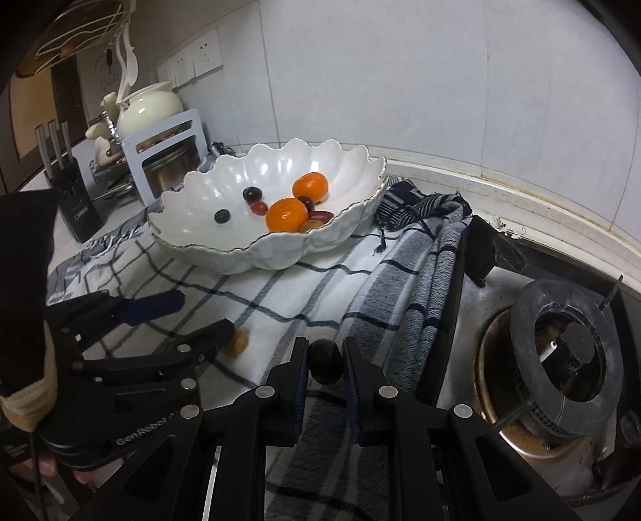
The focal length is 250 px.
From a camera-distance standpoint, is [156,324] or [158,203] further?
[158,203]

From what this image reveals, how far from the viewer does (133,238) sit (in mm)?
329

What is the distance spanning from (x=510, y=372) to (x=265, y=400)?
126 millimetres

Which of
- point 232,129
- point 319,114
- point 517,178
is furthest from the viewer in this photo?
point 232,129

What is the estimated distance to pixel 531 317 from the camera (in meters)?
0.114

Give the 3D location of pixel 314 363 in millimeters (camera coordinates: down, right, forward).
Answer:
(47, -3, 107)

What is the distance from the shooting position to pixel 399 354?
4.90 inches

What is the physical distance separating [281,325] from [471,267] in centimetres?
16.1

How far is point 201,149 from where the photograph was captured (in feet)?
1.522

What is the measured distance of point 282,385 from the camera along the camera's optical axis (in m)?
0.078

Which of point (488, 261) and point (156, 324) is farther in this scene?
point (156, 324)

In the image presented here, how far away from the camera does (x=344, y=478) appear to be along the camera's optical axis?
0.093 metres

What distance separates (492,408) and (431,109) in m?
0.338

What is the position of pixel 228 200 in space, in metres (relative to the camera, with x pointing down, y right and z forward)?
(-0.091, -0.138, 0.350)

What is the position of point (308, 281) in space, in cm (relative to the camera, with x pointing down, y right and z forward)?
(1.9, -1.1, 22.9)

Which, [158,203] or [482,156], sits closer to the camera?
[482,156]

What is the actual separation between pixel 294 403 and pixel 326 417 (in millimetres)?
74

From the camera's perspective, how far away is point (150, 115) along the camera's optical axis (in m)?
0.348

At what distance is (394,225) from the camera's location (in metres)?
0.269

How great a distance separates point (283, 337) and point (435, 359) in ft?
0.364

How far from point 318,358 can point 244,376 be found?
0.086m

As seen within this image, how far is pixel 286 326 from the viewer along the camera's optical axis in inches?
7.42

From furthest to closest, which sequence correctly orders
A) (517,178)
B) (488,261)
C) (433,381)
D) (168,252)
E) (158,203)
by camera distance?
(158,203) > (517,178) > (168,252) > (488,261) > (433,381)
